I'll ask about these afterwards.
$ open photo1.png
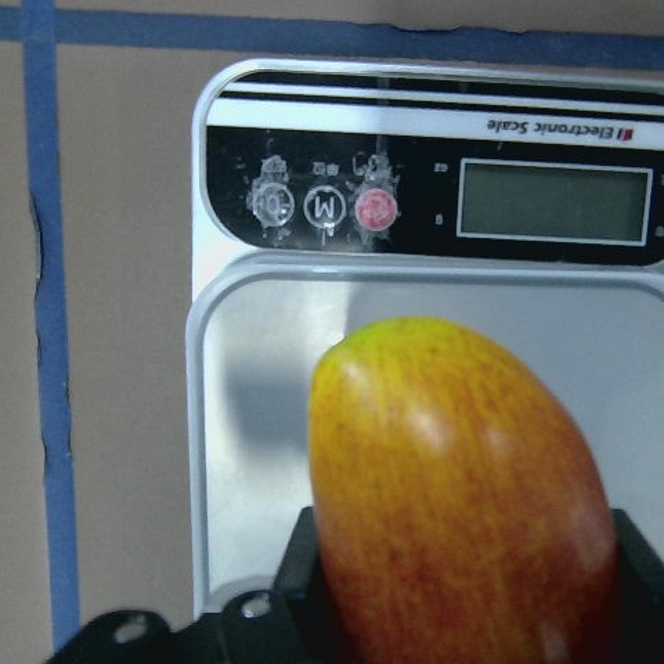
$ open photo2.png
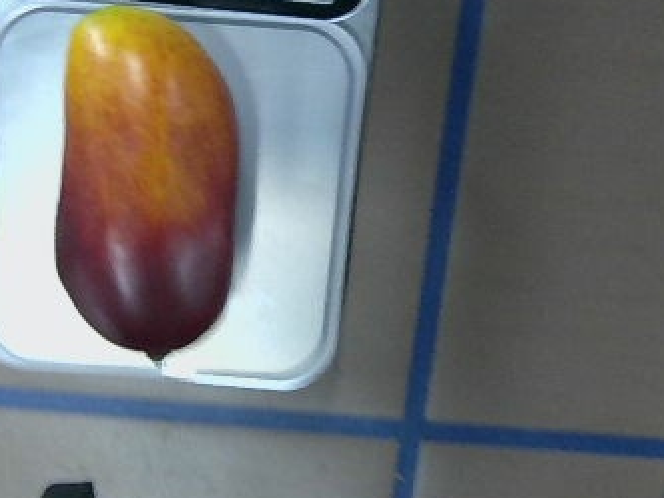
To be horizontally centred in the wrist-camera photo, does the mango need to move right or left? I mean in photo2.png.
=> right
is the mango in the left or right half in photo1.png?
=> right
